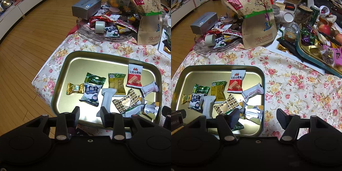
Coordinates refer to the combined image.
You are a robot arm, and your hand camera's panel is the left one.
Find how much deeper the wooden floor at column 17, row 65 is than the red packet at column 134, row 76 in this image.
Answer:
The difference in camera distance, the wooden floor at column 17, row 65 minus the red packet at column 134, row 76, is 49.6 centimetres.
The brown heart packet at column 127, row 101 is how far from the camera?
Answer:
In this image, the depth of the brown heart packet at column 127, row 101 is roughly 24.0 centimetres.
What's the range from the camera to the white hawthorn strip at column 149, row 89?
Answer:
The white hawthorn strip at column 149, row 89 sits 24.4 centimetres from the camera.
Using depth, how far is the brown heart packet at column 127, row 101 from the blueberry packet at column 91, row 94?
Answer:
The segment joining the brown heart packet at column 127, row 101 and the blueberry packet at column 91, row 94 has a length of 9.6 centimetres.
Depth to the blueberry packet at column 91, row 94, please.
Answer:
The blueberry packet at column 91, row 94 has a depth from the camera of 25.1 centimetres.
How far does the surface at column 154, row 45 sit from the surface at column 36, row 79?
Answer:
The 3D distance between the surface at column 36, row 79 and the surface at column 154, row 45 comes to 46.4 centimetres.
